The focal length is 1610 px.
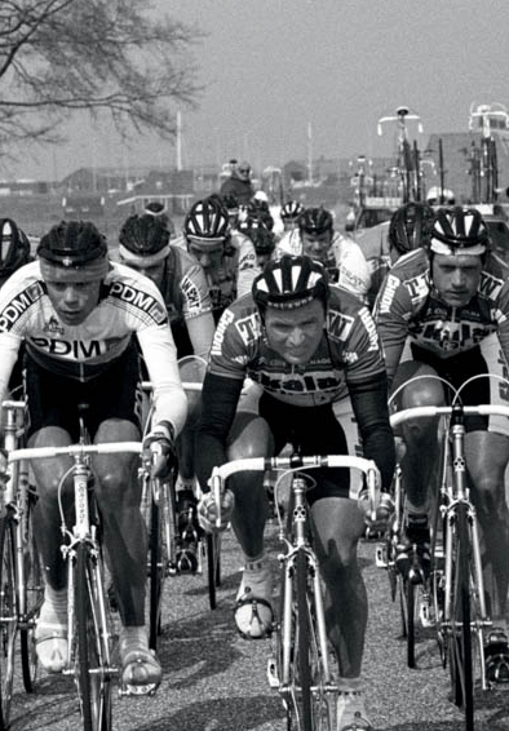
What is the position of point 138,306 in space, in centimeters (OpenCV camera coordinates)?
(-46, -23, 635)

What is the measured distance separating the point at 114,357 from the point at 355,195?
2547 centimetres

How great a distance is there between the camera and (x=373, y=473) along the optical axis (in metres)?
5.61

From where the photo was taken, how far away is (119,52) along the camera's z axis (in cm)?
4155

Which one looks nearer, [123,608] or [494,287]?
[123,608]

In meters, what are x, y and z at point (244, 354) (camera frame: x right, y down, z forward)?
(-0.04, -0.04, 6.25)

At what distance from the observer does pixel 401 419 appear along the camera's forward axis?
21.6 feet

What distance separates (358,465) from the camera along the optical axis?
5611 mm

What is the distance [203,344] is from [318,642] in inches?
141

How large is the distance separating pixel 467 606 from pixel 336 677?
1.90ft

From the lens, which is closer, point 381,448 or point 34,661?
point 381,448

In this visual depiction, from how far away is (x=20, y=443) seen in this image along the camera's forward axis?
22.2ft

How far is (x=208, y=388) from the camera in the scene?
6.27 meters

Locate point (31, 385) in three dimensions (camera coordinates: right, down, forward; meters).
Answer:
(-0.91, 0.08, 6.55)

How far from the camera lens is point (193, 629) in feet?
26.4

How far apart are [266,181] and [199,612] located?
167 ft

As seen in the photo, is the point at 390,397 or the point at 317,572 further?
the point at 390,397

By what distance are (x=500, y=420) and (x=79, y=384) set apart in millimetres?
1839

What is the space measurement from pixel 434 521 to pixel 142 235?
8.82ft

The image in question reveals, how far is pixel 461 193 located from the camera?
51886 millimetres

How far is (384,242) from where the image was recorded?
13.9m
